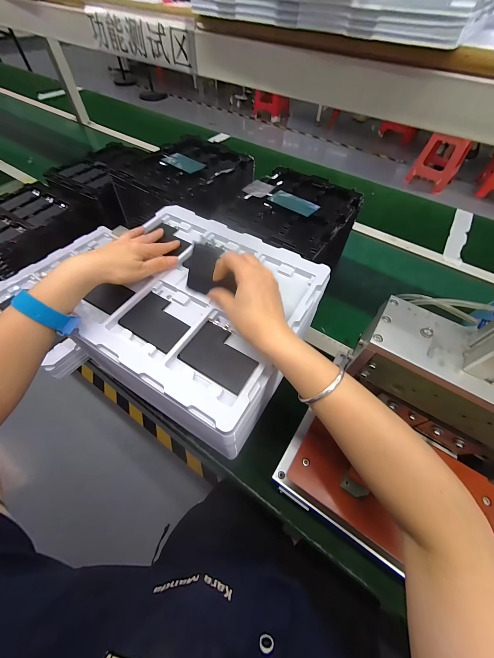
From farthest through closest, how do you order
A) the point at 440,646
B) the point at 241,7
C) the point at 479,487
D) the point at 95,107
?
the point at 95,107 > the point at 479,487 > the point at 241,7 > the point at 440,646

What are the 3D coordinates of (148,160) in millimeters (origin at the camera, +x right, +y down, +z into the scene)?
(-233, -401, 597)

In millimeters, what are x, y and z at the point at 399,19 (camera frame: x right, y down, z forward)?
(125, -253, 205)

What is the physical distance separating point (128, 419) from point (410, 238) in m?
1.344

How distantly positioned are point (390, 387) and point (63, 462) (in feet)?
4.422

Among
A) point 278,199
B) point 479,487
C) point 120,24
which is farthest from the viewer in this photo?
point 278,199

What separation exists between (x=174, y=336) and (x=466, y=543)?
1.057 ft

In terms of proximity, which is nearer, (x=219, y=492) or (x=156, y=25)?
(x=156, y=25)

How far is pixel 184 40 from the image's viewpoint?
316 millimetres

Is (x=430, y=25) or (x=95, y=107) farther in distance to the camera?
(x=95, y=107)

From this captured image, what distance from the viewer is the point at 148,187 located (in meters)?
0.524

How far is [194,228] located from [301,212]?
0.217 m

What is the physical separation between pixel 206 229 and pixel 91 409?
1.080 m

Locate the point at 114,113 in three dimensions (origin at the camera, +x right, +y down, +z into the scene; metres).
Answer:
(-0.615, -0.997, 1.166)

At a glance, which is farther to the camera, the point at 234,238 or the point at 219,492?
the point at 219,492

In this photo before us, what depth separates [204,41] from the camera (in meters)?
0.309

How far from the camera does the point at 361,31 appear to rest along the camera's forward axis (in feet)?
0.719

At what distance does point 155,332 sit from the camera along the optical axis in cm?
31.9

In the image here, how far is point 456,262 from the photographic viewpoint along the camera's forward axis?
68.2 cm

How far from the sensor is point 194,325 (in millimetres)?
324

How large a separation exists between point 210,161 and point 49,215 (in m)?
0.435

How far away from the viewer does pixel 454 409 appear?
0.270 meters

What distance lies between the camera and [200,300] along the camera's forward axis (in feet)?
1.133
